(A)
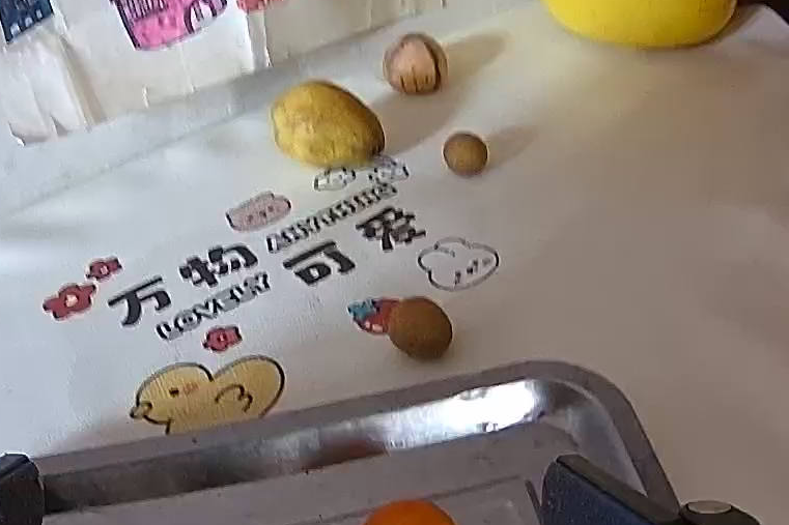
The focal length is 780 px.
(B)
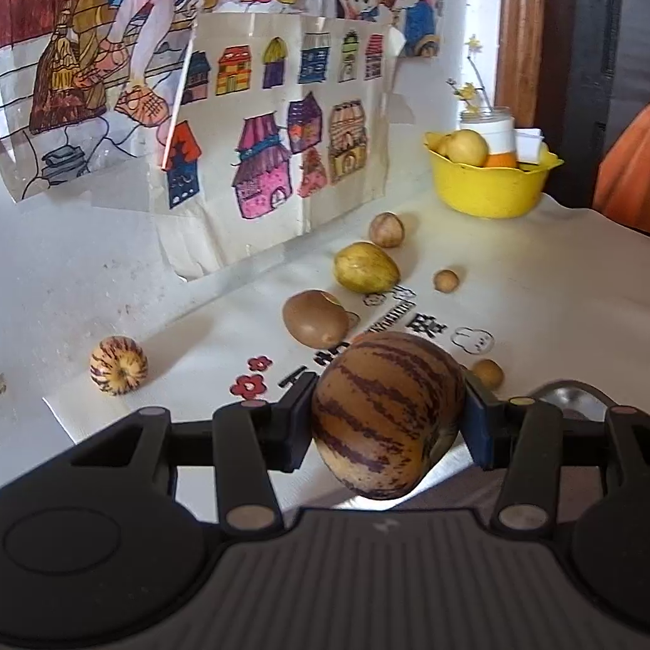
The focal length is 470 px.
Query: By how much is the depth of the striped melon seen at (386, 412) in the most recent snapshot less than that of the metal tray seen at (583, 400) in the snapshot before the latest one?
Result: 16.6 centimeters
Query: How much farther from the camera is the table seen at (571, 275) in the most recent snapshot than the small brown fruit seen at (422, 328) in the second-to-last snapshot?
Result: 22.3 centimeters
